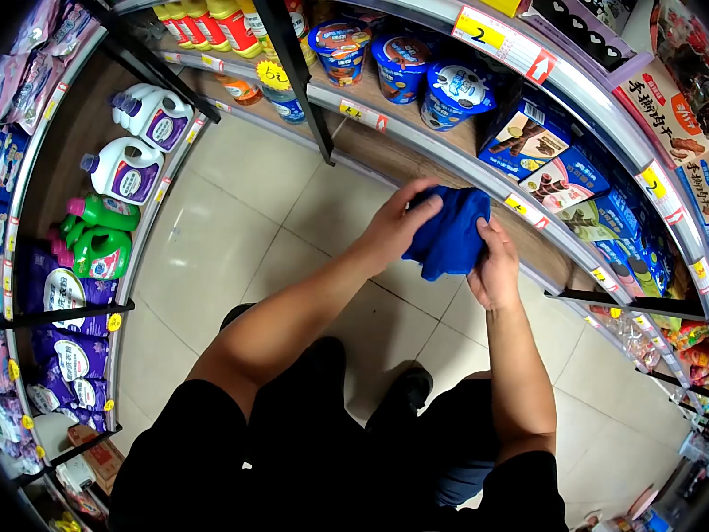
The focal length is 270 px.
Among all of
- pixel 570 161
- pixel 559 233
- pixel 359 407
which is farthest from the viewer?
pixel 359 407

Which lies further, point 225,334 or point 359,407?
point 359,407

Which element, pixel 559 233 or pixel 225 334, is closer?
pixel 225 334

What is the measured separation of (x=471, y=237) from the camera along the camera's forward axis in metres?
0.367

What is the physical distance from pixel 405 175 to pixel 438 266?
0.443 m

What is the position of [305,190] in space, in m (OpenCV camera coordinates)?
(-0.163, -0.251, 0.871)

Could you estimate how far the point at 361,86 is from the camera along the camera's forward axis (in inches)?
16.29

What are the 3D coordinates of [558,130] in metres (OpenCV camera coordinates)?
(0.262, -0.175, 0.244)

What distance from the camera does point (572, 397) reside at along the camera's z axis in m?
0.774

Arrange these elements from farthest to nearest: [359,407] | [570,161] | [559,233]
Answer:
[359,407]
[559,233]
[570,161]

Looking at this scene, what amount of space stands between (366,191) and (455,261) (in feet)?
1.891

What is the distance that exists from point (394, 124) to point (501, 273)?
11.76 inches

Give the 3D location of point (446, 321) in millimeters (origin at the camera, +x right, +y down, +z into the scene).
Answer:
(300, 181, 841)

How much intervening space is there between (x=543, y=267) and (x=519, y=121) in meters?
0.628

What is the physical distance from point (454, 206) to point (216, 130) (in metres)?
1.003

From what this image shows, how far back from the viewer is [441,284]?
83.1 cm

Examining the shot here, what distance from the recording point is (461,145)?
39.9cm

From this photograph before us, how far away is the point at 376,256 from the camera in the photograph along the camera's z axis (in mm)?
353

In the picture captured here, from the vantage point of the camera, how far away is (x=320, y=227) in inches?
34.59

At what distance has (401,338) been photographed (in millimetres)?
845

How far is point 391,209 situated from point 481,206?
5.12 inches

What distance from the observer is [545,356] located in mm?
799

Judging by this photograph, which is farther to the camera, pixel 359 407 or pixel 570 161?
pixel 359 407
